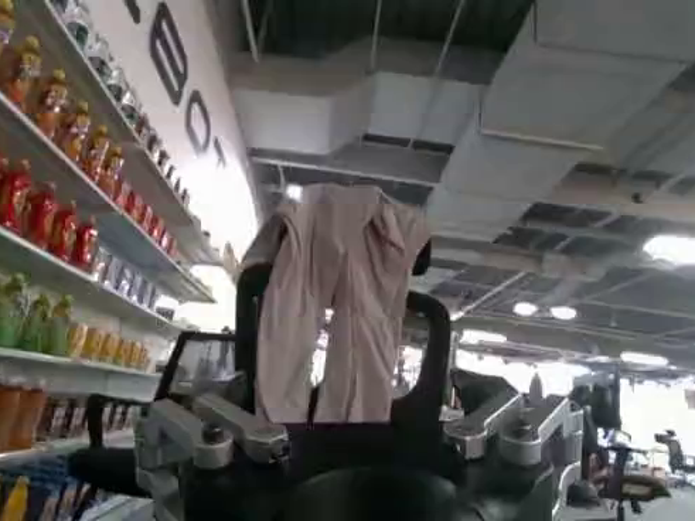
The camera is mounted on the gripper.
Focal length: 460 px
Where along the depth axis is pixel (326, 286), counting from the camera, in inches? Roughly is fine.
24 inches.
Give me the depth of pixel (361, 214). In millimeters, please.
644 millimeters.
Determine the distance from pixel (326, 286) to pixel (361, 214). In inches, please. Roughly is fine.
4 inches.
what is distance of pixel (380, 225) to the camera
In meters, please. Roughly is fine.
0.64 meters.
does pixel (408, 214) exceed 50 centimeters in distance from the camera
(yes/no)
Yes.
